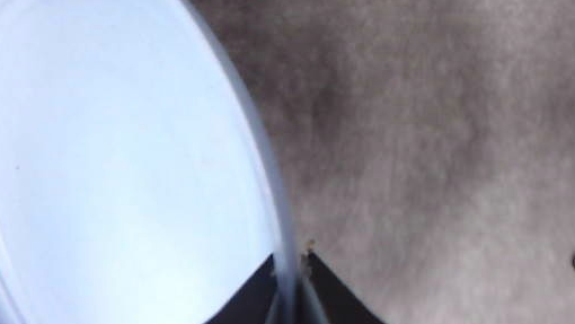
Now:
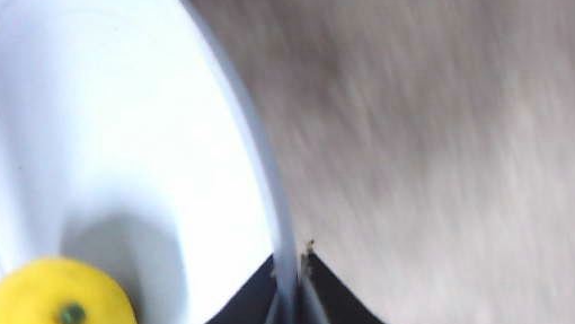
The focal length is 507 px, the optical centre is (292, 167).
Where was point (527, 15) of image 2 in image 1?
[477, 35]
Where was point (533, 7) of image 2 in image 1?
[484, 29]
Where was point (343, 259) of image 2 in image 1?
hidden
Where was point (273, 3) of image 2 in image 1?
out of view
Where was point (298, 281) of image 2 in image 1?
on the gripper
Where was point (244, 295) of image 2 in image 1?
on the gripper
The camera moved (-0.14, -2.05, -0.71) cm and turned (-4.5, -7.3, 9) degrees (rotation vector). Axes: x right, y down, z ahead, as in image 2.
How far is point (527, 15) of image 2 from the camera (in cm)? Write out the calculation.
Match in image 1: (477, 35)
Lens distortion: small
With the camera's turn undone = (477, 35) rotated by (4.5, 7.3, -9) degrees = (531, -52)
Disparity in y = -52 − 15 = -67 px
Pixels from centre = -52 − 167 = -219 px
Depth = (focal length × move down − pixels from centre × move ahead) / disparity = (507 × (-2.05) − (-219) × (-0.71)) / (-67) = (-1039.35 − 155.49) / (-67) = -1194.84 / (-67) = 17.8 cm
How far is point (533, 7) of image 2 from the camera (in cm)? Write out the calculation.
Match in image 1: (484, 29)
Lens distortion: small
With the camera's turn undone = (484, 29) rotated by (4.5, 7.3, -9) degrees = (539, -61)
Disparity in y = -61 − 7 = -68 px
Pixels from centre = -61 − 167 = -228 px
Depth = (focal length × move down − pixels from centre × move ahead) / disparity = (507 × (-2.05) − (-228) × (-0.71)) / (-68) = (-1039.35 − 161.88) / (-68) = -1201.23 / (-68) = 17.7 cm
